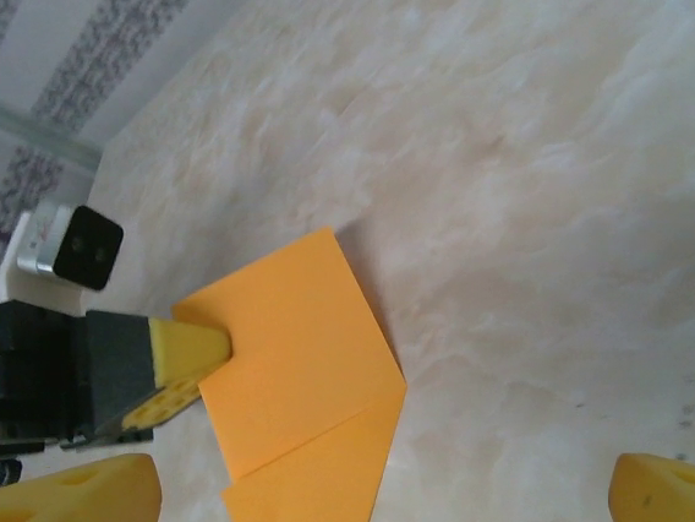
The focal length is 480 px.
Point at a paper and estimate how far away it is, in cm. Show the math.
Position in the image: (305, 398)
Endpoints: (218, 438), (406, 387)
Size in pixels = sqrt((406 - 218)^2 + (438 - 387)^2) = 195 px
Real size ≈ 9.5 cm
Distance = focal length * real size / size in pixels = 480 * 9.5 / 195 = 23.4 cm
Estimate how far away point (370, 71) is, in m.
0.323
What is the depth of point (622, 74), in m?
0.195
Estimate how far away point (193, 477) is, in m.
0.314
